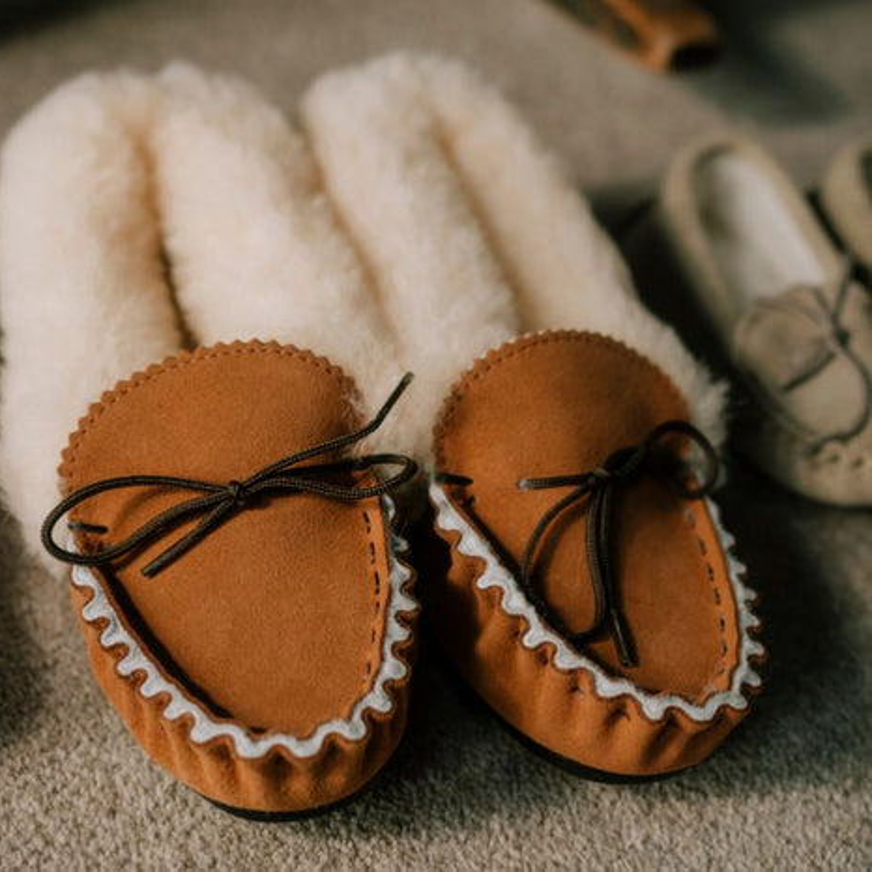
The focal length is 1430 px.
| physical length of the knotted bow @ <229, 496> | 0.105 meters |
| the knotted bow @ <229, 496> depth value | 0.402 meters |
